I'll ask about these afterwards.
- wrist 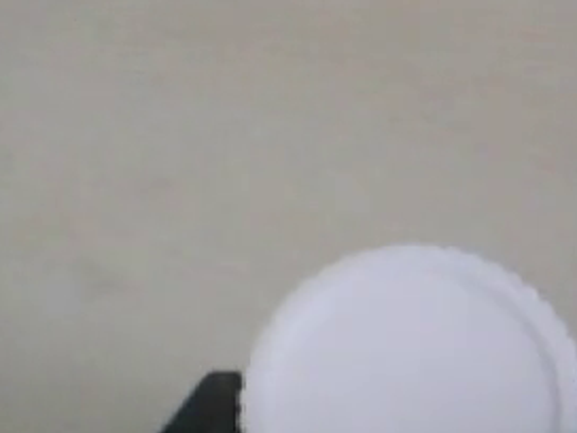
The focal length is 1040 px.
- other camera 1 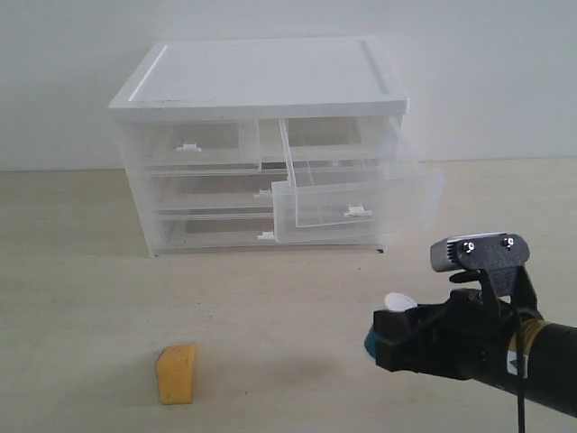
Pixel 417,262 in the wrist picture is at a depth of 10.7 centimetres.
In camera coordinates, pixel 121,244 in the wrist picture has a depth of 26.9 centimetres.
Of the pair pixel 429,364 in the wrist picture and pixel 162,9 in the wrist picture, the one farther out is pixel 162,9 in the wrist picture.
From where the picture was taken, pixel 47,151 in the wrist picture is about 29.6 centimetres away.
